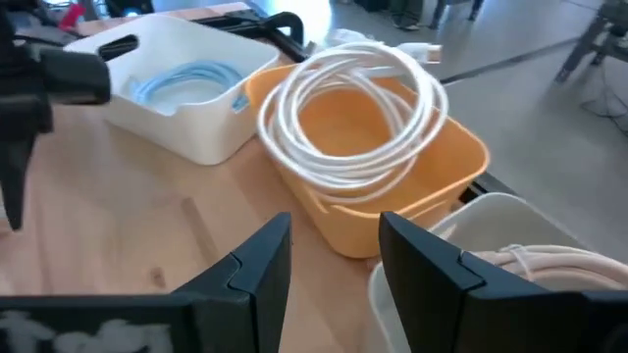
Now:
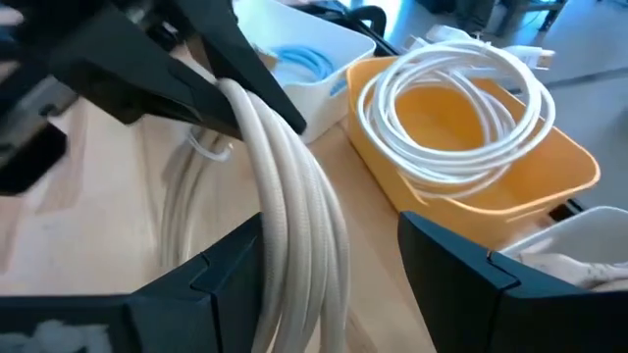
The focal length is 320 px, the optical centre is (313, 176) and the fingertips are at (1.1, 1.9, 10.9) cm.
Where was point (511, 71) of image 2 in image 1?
[403, 67]
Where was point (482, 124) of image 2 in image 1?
[387, 122]
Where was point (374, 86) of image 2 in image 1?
[275, 97]
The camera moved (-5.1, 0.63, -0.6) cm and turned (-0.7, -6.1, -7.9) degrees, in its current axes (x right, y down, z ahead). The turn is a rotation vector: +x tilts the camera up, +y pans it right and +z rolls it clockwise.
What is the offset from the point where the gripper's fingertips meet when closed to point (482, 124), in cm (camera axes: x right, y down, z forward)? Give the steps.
Match in image 1: (387, 122)
Lens distortion: small
With the camera's turn undone = (387, 122) rotated by (0.7, 6.1, 7.9) degrees = (431, 130)
Parallax in x = 431 - 482 = -51 px
Pixels from centre = 431 - 313 = 118 px
Depth = (focal length * move right - pixels from centre * move ahead) / parallax = (320 * (-5.1) - 118 * (-0.6)) / (-51) = (-1632 - (-70.8)) / (-51) = -1561.2 / (-51) = 30.6 cm
Right of the camera ~ 16.4 cm
Down from the camera ~ -5.1 cm
From the fingertips = (right, down, depth) - fingertips = (16.4, -5.1, 30.6) - (1.1, 1.9, 10.9) = (15.3, -7.0, 19.7) cm
Is that point where the fingertips would close? no
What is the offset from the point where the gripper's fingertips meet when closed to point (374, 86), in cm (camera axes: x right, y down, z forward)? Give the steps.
Match in image 1: (275, 97)
Lens distortion: small
With the camera's turn undone = (275, 97) rotated by (0.7, 6.1, 7.9) degrees = (321, 91)
Parallax in x = 321 - 374 = -53 px
Pixels from centre = 321 - 313 = 8 px
Depth = (focal length * move right - pixels from centre * move ahead) / parallax = (320 * (-5.1) - 8 * (-0.6)) / (-53) = (-1632 - (-4.8)) / (-53) = -1627.2 / (-53) = 30.7 cm
Right of the camera = (x - centre x) * depth / focal length = (374 - 313) * 30.7 / 320 = 5.9 cm
Down from the camera = (y - centre y) * depth / focal length = (86 - 176) * 30.7 / 320 = -8.6 cm
From the fingertips = (right, down, depth) - fingertips = (5.9, -8.6, 30.7) - (1.1, 1.9, 10.9) = (4.8, -10.5, 19.8) cm
Is that point where the fingertips would close? no
